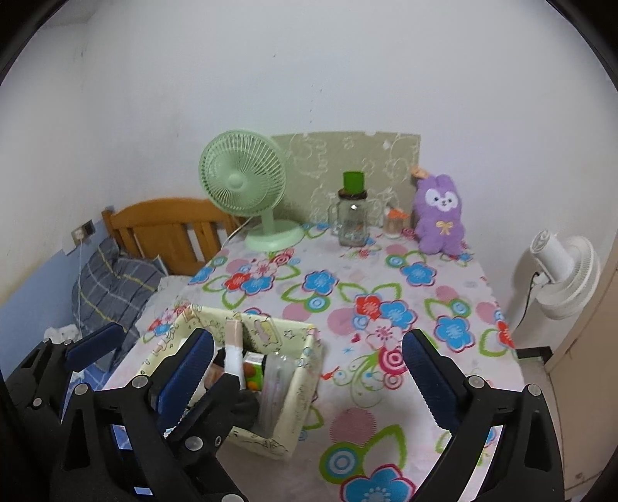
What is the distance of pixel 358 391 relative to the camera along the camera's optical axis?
288 mm

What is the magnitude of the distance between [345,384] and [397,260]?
0.34 m

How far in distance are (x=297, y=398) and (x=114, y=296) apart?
3.267 feet

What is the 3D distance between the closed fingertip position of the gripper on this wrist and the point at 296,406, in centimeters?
12.7

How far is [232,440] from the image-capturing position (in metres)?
0.19

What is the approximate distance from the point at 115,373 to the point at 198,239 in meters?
0.65

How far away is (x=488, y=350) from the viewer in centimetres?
29.3

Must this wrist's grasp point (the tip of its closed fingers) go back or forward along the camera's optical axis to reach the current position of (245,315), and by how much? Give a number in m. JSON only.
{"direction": "forward", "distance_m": 0.170}

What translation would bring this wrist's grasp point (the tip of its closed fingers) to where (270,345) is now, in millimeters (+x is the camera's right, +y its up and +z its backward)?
(-50, -73, -179)

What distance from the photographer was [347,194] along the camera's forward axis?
1.781 ft

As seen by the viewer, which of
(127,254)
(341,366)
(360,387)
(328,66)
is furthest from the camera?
(127,254)

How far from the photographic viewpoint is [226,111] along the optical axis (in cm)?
60.1

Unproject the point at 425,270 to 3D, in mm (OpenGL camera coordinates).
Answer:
(270, -13, -493)

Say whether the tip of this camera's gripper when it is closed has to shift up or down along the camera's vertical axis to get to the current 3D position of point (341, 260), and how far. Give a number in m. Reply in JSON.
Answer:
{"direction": "up", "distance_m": 0.047}

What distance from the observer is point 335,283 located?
49.2 centimetres

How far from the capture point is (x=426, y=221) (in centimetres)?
53.5

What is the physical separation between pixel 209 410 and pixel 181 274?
1.09 m

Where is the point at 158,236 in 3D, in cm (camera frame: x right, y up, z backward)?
(-67.8, 12.7, -93.5)

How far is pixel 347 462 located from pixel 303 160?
70.3 cm

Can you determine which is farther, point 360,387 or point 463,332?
point 463,332

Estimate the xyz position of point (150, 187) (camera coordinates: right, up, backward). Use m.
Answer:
(-0.678, 0.333, -0.831)

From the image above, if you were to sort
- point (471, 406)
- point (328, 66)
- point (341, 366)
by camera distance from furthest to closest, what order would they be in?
point (328, 66)
point (341, 366)
point (471, 406)

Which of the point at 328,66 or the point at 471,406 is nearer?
the point at 471,406

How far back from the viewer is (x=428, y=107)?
1.535 feet

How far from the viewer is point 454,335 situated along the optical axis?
33.7 cm

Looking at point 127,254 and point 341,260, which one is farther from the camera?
point 127,254

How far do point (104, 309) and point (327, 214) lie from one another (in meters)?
0.99
